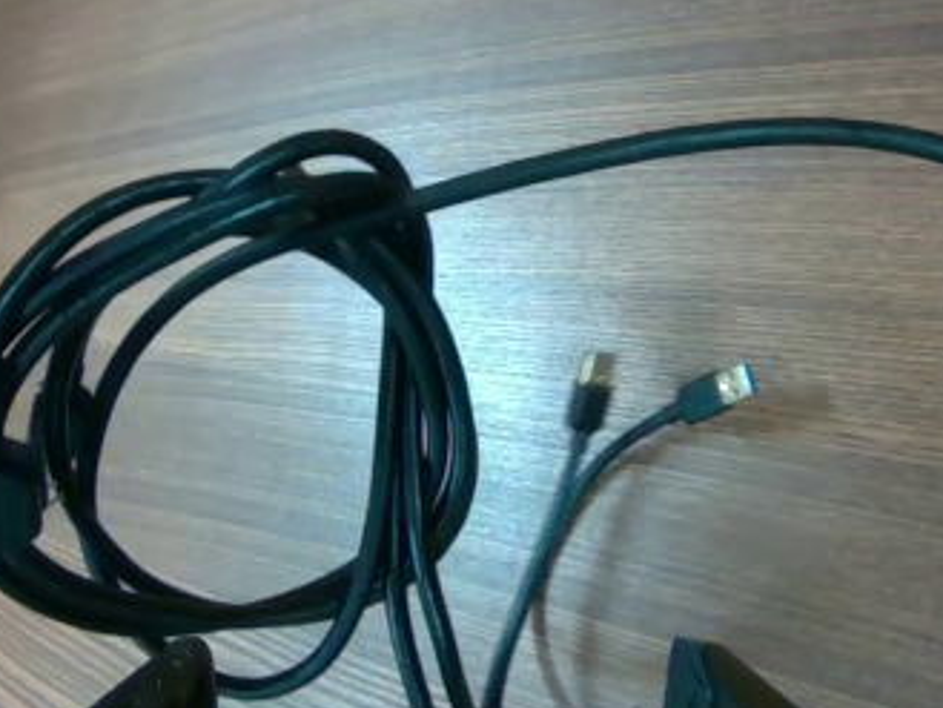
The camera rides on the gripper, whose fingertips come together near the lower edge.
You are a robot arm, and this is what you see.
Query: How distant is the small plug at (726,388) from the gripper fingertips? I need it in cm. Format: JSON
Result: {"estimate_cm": 28.6}
